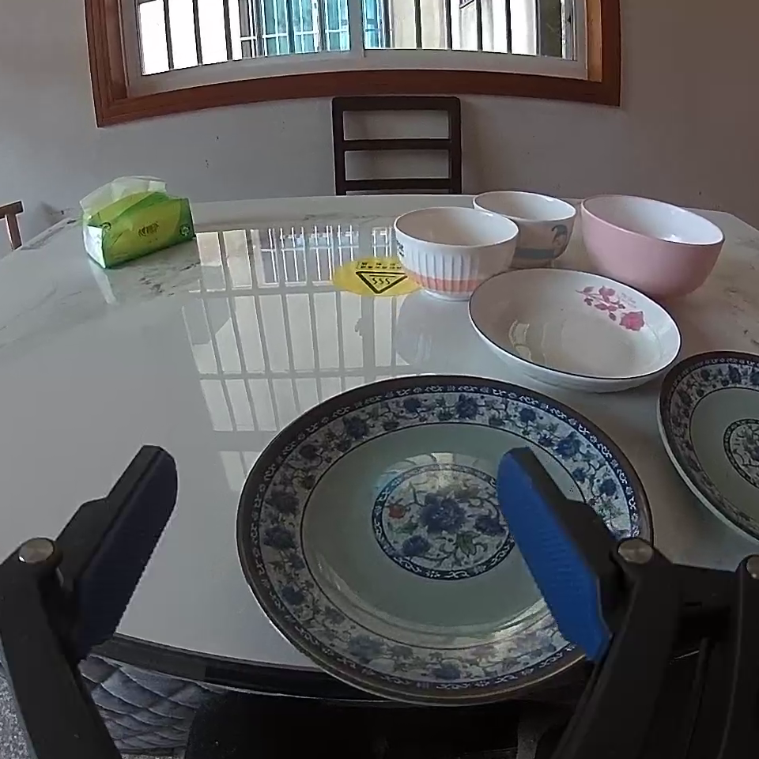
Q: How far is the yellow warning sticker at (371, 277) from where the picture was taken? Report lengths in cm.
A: 48.3cm.
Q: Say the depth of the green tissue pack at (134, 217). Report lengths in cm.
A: 56.3cm.
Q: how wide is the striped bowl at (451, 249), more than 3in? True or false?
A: True.
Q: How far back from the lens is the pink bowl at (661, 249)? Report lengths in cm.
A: 33.0cm.
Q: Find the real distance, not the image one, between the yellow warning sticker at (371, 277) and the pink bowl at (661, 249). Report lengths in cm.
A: 27.7cm.
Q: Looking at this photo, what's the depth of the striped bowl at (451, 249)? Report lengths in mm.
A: 380mm.
